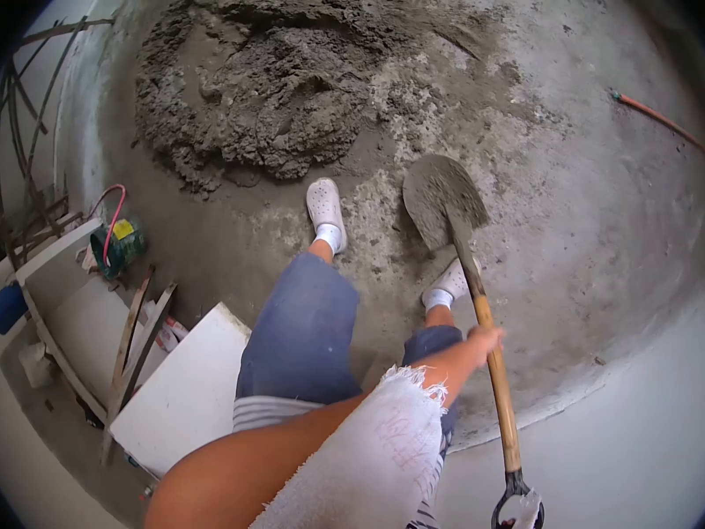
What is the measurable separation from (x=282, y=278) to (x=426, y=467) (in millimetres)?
491

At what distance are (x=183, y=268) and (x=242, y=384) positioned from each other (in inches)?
50.16

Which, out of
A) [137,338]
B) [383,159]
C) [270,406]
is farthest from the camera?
[137,338]

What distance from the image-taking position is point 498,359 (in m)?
0.483

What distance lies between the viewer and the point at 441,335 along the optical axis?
65.0 centimetres

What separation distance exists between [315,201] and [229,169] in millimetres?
398

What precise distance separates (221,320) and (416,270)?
98.0 cm

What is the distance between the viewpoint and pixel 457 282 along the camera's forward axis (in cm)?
85.2

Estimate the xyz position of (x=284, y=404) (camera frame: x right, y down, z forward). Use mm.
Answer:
(-119, 237, 410)

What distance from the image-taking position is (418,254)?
3.007 ft

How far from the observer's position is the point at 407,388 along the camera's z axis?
0.187m

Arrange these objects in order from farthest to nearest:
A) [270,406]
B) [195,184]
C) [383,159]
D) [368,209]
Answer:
[195,184] > [368,209] > [383,159] > [270,406]

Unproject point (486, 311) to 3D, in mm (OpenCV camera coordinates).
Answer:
(297, 101, 541)

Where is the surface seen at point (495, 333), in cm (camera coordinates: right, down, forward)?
(28.7, 13.5, 47.8)

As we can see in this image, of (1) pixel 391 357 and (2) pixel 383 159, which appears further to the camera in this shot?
(1) pixel 391 357

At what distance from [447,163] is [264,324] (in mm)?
646

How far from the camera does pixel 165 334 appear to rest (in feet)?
5.072

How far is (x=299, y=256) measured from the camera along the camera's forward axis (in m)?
0.688

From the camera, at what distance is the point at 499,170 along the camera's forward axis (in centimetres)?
71.0

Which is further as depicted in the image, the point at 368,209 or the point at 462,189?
the point at 368,209

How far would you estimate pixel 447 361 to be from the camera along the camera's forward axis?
0.358 m

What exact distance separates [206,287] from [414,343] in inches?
48.26

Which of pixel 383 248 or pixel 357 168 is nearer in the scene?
pixel 357 168
